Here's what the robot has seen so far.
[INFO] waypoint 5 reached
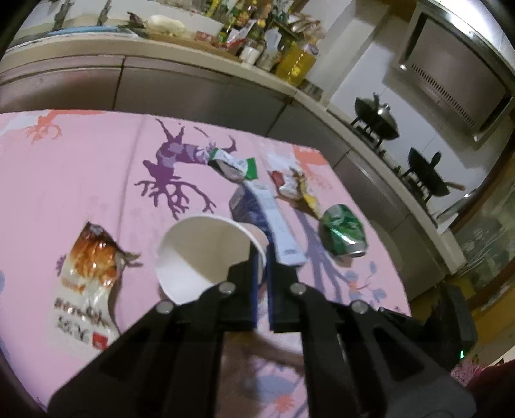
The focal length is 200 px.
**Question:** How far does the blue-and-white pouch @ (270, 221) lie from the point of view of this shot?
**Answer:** 22.2 cm

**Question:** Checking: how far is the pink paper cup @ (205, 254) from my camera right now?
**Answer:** 15.3 cm

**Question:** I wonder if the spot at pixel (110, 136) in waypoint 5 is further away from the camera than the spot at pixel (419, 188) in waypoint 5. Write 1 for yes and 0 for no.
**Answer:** 0

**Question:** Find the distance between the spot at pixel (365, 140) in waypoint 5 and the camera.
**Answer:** 82.4 cm

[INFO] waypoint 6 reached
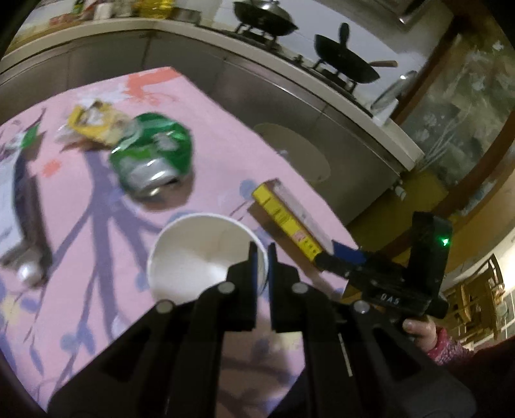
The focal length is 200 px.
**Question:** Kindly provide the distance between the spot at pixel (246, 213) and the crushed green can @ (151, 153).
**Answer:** 13.1 cm

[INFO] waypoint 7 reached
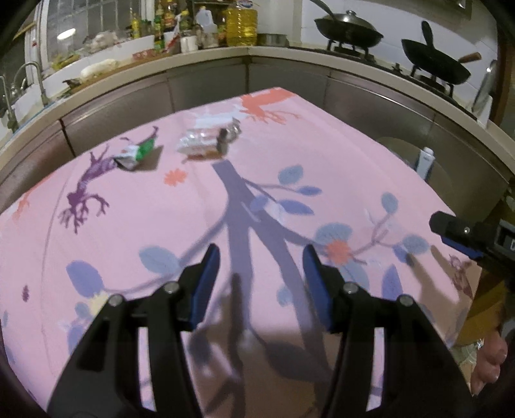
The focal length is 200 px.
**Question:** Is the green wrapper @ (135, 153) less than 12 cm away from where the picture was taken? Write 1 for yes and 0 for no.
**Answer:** 0

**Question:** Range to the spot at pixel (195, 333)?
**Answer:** 12.2 cm

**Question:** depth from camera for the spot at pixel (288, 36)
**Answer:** 86.1 cm

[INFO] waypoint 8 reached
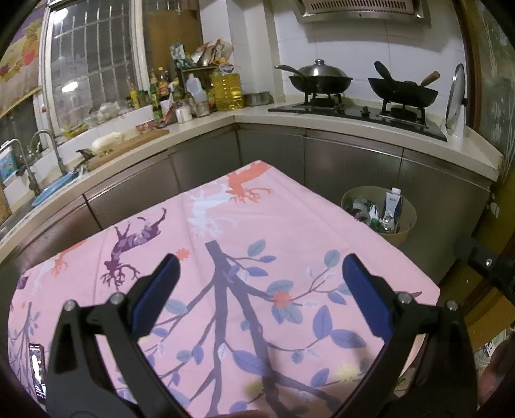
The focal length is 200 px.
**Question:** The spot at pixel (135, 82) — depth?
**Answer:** 93.9 cm

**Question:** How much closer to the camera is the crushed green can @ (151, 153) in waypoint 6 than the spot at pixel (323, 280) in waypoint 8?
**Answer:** 12.5 cm

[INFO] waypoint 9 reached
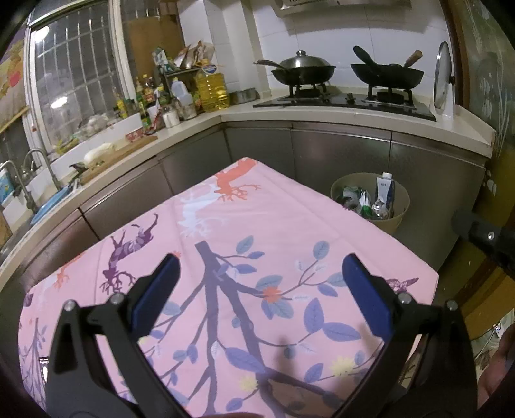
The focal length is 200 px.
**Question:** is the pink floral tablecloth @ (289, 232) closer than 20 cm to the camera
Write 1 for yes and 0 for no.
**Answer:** 0

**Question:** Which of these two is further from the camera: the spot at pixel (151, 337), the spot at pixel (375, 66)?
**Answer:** The spot at pixel (375, 66)

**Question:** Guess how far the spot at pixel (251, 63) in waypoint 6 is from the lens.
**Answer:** 52.1 cm

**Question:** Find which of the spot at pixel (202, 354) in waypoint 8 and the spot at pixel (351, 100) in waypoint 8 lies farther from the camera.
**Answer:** The spot at pixel (351, 100) in waypoint 8

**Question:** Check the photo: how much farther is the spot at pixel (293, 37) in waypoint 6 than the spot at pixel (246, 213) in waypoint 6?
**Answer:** 55.1 cm

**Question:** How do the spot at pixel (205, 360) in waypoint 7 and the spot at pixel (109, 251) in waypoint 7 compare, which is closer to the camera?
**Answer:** The spot at pixel (205, 360) in waypoint 7

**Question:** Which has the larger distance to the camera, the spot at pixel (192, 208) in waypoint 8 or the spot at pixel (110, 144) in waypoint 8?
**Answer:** The spot at pixel (110, 144) in waypoint 8

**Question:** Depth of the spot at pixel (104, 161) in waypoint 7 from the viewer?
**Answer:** 26.3 cm

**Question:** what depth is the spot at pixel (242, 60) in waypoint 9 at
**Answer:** 107.5 cm

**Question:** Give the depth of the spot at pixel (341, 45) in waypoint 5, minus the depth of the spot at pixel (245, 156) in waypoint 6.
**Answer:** 64.3 cm

